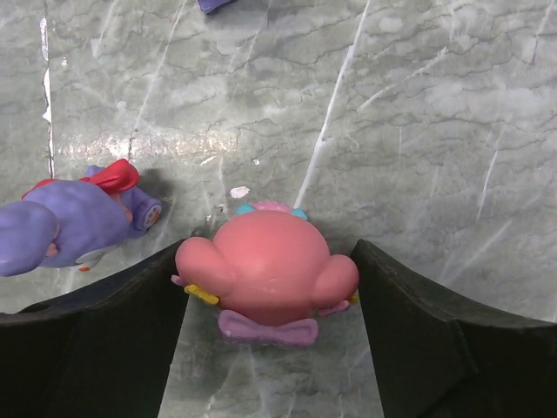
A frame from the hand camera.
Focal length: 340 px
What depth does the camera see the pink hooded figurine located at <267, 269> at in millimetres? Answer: 98 millimeters.
